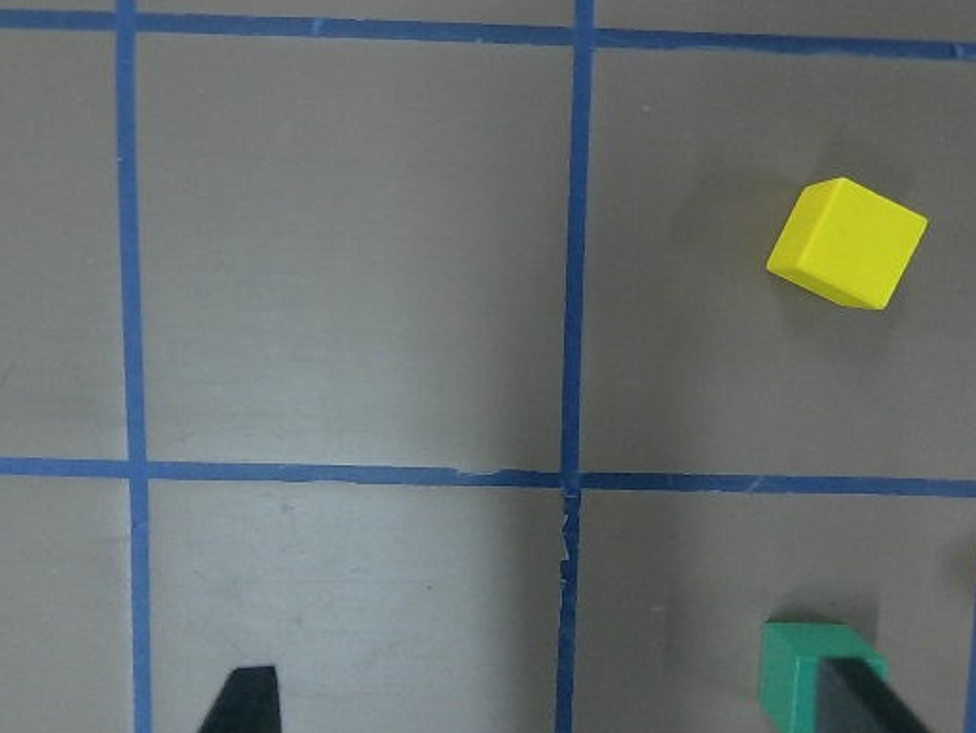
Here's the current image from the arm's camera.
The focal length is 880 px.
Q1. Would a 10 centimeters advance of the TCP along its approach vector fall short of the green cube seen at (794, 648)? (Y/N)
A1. Y

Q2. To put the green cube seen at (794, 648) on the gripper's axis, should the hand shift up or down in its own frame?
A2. Down

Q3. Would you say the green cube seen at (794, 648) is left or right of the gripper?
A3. Right

